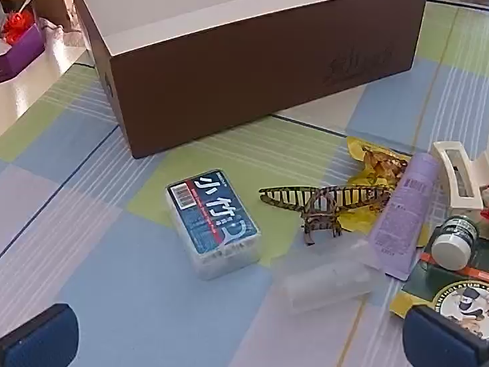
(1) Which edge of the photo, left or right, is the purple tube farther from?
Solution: Left.
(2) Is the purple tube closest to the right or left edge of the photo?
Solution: Right.
